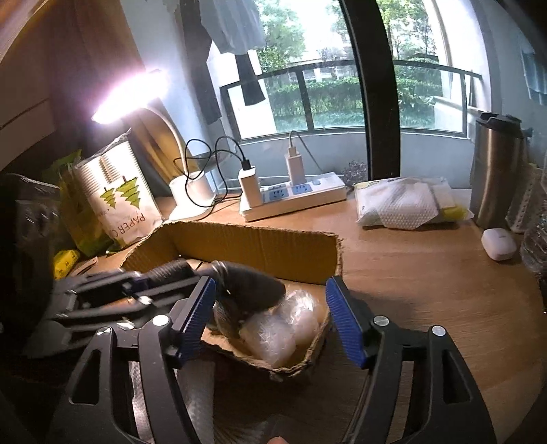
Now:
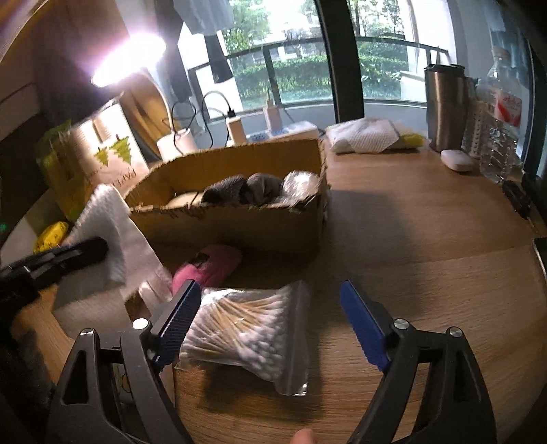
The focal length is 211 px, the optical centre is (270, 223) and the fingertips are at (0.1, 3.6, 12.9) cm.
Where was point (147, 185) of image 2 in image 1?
[146, 249]
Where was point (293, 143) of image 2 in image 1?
[306, 237]
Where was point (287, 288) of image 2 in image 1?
[264, 425]
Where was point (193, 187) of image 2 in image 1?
[197, 255]
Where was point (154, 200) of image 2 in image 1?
[154, 265]
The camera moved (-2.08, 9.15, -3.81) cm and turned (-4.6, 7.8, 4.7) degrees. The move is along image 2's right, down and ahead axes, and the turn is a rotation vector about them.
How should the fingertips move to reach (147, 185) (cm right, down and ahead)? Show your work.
In image 1: (146, 249)
Lens distortion: too large to triangulate
Estimated depth ≈ 28.5 cm
Right of the camera ≈ -19.2 cm
Down from the camera ≈ -5.9 cm
Offset = (right, down, depth) - fingertips = (-19.2, -5.9, 28.5) - (0.1, 3.6, 12.9) = (-19.3, -9.5, 15.6) cm
Between the fingers? no
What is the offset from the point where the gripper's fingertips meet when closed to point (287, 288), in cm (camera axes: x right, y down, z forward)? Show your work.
In image 1: (264, 425)
Lens distortion: too large to triangulate
Estimated depth ≈ 15.0 cm
Right of the camera ≈ 1.2 cm
Down from the camera ≈ 4.8 cm
Offset = (right, down, depth) - fingertips = (1.2, 4.8, 15.0) - (0.1, 3.6, 12.9) = (1.1, 1.2, 2.1) cm
Between the fingers? no
